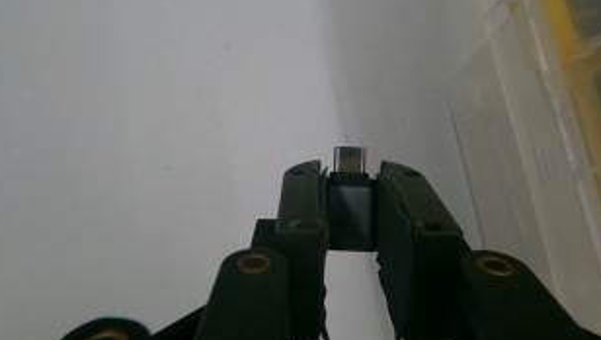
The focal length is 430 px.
**Question:** I'd like the distance from the camera to pixel [143, 196]. (Unit: metres)
**Answer:** 0.215 m

**Question:** Pixel [346, 98] is how far from the camera? (Unit: metres)
**Answer:** 0.231 m

**Question:** Along the viewing direction, how far away is pixel [436, 20]? (Unit: metres)
**Answer:** 0.243 m

**Question:** Could you estimate how far pixel [96, 182] is from the camera? (Unit: metres)
**Answer:** 0.214 m

**Question:** How far off is pixel [426, 135] from whoever took this picture? (Unit: metres)
**Answer:** 0.230 m

**Question:** I'd like the distance from the camera to pixel [71, 98]. (Unit: metres)
**Answer:** 0.221 m

**Question:** Roughly how far is pixel [346, 98] from pixel [71, 98] in the actual scene? (Unit: metres)
**Answer:** 0.145 m

